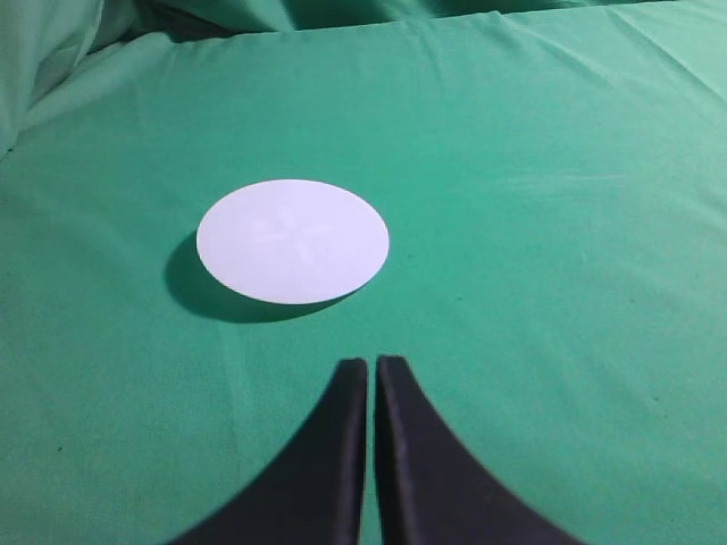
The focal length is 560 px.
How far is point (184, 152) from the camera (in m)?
0.45
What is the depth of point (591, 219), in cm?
36.0
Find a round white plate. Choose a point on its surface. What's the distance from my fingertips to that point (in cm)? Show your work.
Where the fingertips would meet: at (374, 400), depth ~ 12.0 cm
Round white plate: at (293, 241), depth ~ 34.6 cm
Forward = object depth - fingertip depth = 34.6 - 12.0 = 22.6 cm
Right of the fingertips ~ -4.6 cm
Down from the fingertips ~ -3.9 cm
Distance = sqrt(forward**2 + right**2 + down**2) = sqrt(22.6**2 + (-4.6)**2 + (-3.9)**2) = 23.4 cm
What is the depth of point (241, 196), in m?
0.38
